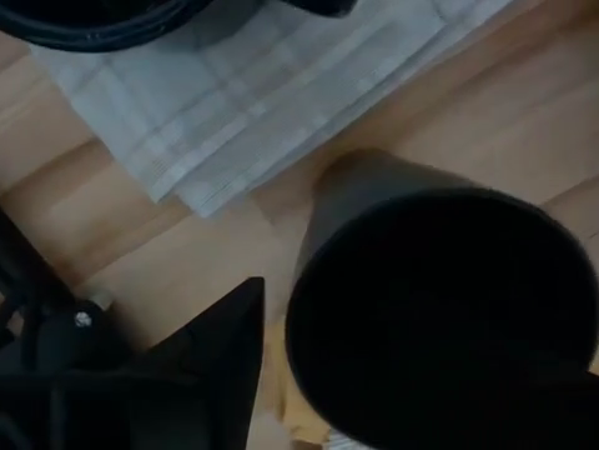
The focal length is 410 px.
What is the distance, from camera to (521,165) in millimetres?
207

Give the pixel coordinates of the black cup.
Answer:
[438, 311]

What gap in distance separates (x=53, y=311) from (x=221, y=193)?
0.120 metres

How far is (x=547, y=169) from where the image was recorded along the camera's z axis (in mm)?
208

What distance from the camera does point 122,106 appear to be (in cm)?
17.6

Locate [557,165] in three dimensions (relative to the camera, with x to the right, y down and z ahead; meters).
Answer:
(0.131, -0.030, 0.207)

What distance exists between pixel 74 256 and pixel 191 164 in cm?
9.8

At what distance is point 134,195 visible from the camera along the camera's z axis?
0.703ft

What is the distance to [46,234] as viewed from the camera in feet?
0.716

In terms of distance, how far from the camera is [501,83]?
19.6 centimetres

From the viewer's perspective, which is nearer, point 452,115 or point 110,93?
point 110,93

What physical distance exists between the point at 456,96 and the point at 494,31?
0.106 feet

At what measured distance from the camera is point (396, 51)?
0.173 metres

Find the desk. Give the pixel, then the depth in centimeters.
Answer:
(589, 113), 20.0 centimeters

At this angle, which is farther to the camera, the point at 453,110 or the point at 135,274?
the point at 135,274

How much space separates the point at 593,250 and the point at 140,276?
0.818 ft

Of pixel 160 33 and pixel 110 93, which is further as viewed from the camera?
pixel 110 93

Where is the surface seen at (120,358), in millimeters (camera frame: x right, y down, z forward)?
(-100, 74, 222)

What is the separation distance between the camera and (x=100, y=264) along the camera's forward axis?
223 millimetres
